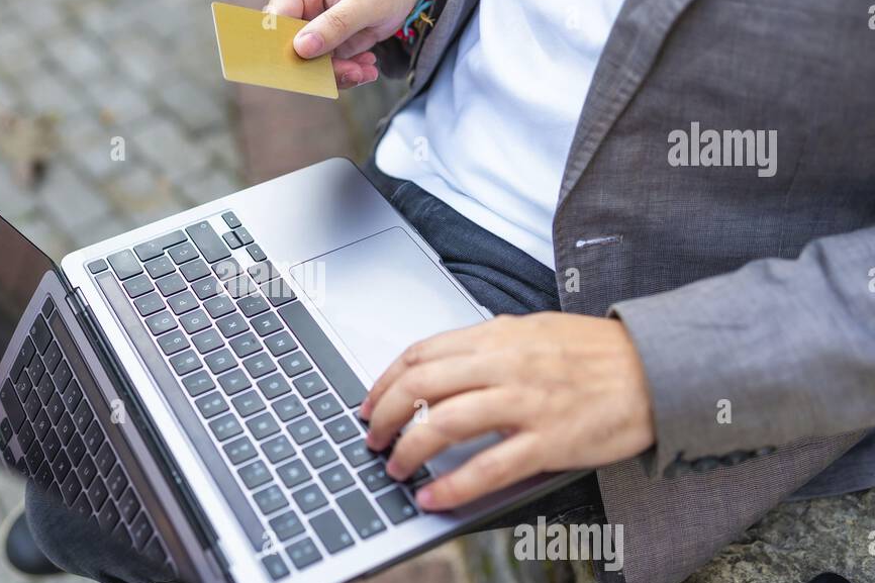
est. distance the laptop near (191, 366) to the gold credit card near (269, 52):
16.7cm.
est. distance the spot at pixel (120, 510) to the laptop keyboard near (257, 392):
8.8cm.
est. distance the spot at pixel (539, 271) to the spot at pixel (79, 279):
24.1cm.
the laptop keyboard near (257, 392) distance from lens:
71.4cm.
